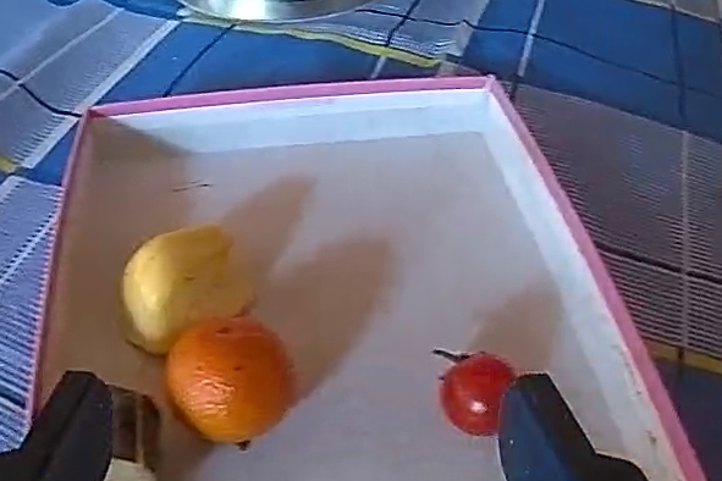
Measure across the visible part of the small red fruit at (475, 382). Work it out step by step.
Real size ≈ 2.5 cm
Edge pixels: (459, 430), (486, 353)
Size in the image = sqrt((486 - 459)^2 + (430 - 353)^2) = 82 px
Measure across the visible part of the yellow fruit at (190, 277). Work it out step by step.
Real size ≈ 4.4 cm
Edge pixels: (121, 316), (232, 255)
Size in the image = sqrt((232 - 121)^2 + (316 - 255)^2) = 127 px
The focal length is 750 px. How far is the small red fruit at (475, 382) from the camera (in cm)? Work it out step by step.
Distance from the camera = focal length * real size / size in the image = 750 * 2.5 / 82 = 22.9 cm
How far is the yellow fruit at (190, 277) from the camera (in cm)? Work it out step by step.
Distance from the camera = focal length * real size / size in the image = 750 * 4.4 / 127 = 26.0 cm
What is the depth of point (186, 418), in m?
0.213
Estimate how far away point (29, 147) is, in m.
0.355
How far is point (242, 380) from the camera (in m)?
0.209
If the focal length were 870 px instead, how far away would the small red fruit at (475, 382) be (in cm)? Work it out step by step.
Distance from the camera = focal length * real size / size in the image = 870 * 2.5 / 82 = 26.5 cm
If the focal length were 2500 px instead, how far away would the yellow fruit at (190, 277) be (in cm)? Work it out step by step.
Distance from the camera = focal length * real size / size in the image = 2500 * 4.4 / 127 = 86.6 cm
